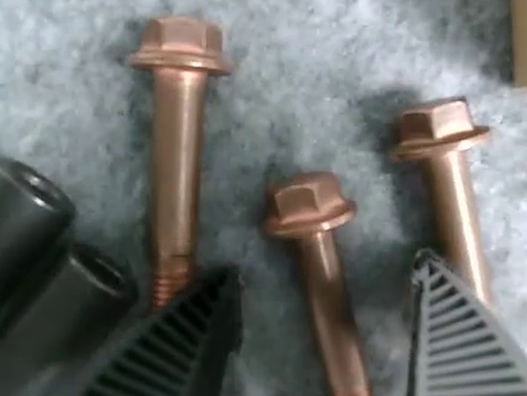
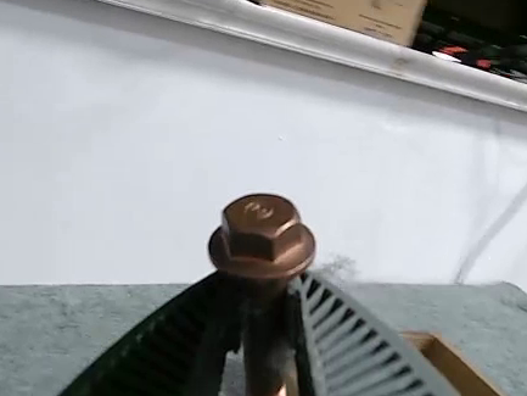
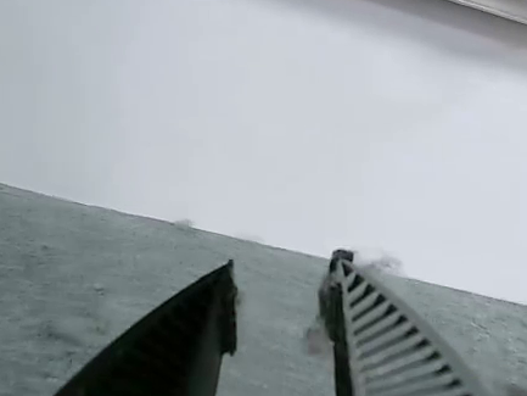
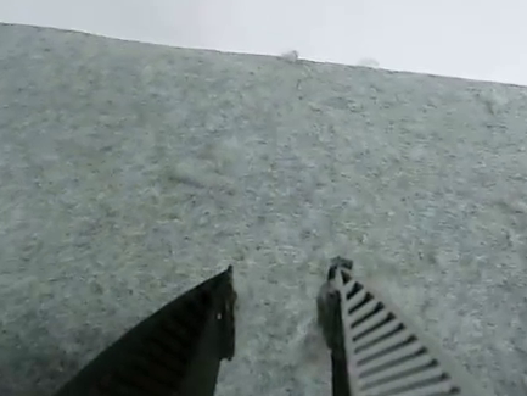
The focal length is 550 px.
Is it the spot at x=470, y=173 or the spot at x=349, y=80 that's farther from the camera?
the spot at x=349, y=80
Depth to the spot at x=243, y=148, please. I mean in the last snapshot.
13.6 inches
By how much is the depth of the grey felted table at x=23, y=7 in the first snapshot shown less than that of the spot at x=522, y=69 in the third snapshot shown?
12.4 inches
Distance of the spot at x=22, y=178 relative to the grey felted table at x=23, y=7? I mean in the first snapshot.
1.5 inches
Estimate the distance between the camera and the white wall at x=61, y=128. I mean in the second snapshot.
16.7 inches
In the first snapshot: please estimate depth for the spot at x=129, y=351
3.9 inches
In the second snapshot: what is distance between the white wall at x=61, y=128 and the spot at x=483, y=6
24.2 inches
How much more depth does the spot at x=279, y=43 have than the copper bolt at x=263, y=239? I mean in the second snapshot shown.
14.3 inches
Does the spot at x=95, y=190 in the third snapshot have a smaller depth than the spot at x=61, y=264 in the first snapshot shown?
no
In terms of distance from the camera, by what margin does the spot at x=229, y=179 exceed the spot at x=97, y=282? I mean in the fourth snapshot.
2.5 inches
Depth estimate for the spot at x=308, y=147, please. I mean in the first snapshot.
4.9 inches
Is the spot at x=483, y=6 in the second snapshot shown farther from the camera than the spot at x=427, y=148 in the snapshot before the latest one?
yes
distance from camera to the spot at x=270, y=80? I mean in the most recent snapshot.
16.2 inches
